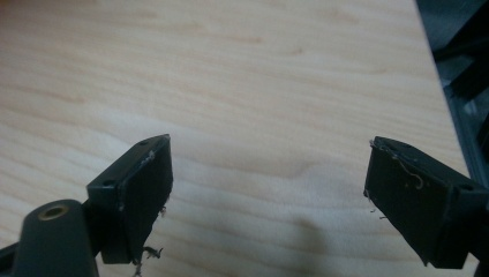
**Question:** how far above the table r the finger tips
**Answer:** 1.9 cm

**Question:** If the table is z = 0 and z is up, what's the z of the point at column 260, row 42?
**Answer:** 0.0 cm

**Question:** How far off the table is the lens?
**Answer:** 11.6 cm

